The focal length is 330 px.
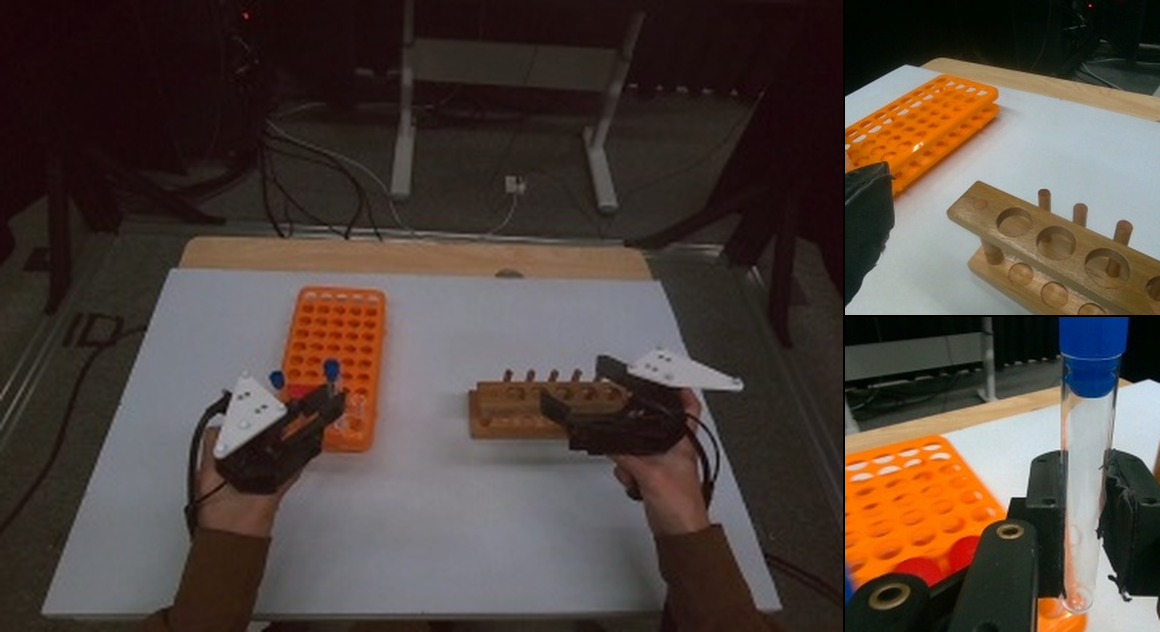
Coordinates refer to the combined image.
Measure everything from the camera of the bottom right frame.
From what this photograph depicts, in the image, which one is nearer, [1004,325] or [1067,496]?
[1067,496]

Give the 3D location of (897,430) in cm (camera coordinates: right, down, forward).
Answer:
(-14.7, -6.2, 50.0)

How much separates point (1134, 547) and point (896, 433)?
46.1 centimetres

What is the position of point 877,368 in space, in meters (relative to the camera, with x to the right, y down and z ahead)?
(-0.583, -0.506, 1.669)

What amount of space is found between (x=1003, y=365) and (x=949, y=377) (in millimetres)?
404

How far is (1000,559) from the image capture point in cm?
6.5

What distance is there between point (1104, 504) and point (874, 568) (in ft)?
0.580

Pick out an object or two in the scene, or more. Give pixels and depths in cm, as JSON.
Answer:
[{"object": "blue screw cap", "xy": [1093, 331], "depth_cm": 6.5}]

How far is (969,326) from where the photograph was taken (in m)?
2.150

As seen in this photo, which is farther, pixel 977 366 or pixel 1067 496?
pixel 977 366

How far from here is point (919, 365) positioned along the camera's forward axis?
175.4 centimetres

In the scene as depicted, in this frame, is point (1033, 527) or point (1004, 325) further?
point (1004, 325)

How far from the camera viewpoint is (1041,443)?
17.02 inches

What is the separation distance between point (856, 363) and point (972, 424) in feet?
4.370

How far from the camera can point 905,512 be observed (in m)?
0.262

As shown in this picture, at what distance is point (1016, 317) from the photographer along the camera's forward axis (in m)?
2.282

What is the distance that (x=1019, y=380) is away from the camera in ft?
7.487

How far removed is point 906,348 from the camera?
167.9 centimetres
